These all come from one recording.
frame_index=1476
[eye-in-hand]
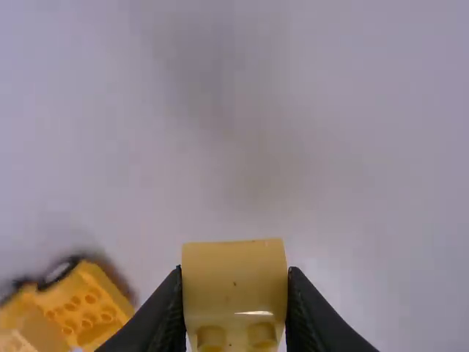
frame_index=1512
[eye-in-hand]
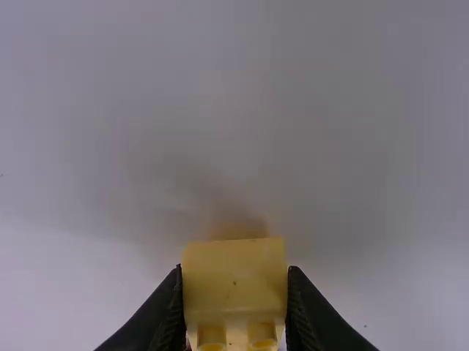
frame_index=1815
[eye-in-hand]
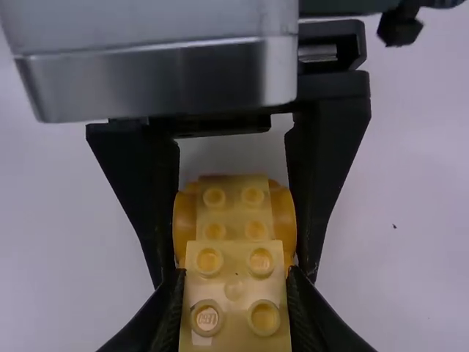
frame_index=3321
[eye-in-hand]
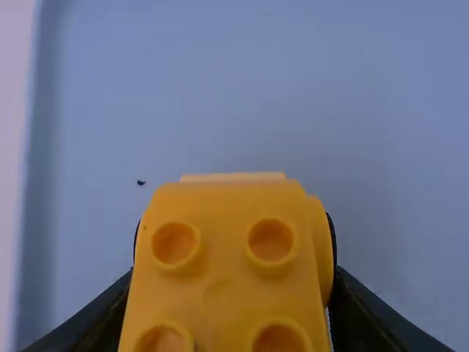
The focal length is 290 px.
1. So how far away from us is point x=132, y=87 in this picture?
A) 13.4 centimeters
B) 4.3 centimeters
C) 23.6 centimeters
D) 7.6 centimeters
A)
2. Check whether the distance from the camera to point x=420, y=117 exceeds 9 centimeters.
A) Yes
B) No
A)
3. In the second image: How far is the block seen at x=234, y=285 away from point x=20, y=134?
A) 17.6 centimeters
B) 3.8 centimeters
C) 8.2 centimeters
C)
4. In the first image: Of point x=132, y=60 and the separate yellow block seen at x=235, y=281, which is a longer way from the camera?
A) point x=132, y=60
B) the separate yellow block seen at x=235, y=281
A)
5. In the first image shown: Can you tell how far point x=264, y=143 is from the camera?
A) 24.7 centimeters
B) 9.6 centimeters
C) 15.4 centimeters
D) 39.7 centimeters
C)
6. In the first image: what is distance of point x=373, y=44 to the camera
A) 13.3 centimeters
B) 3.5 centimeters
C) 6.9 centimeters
A)
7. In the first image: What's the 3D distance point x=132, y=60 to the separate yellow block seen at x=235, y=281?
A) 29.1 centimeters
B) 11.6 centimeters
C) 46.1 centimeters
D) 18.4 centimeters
B)
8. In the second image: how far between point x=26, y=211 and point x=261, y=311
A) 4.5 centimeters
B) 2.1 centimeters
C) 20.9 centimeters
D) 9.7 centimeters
D)
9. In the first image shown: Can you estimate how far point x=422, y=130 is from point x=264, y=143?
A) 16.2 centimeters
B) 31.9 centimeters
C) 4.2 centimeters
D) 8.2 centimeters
D)
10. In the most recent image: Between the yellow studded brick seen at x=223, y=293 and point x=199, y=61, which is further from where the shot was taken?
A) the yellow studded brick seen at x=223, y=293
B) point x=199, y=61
B)
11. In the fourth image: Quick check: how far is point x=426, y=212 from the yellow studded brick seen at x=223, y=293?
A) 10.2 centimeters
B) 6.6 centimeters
A)
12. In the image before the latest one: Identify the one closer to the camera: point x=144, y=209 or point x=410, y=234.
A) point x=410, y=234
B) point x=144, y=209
B)
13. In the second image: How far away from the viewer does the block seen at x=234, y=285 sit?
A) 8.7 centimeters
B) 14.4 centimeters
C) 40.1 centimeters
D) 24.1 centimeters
A)
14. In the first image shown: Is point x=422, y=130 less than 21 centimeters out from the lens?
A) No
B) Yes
B)
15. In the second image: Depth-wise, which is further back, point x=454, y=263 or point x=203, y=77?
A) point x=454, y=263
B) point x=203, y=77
A)
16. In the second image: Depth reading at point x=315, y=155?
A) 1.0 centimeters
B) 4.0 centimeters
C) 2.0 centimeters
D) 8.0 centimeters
D)
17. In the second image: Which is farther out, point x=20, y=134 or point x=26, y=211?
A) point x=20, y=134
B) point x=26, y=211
B)
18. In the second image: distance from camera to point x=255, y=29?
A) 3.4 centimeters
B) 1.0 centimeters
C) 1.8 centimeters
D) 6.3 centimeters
D)
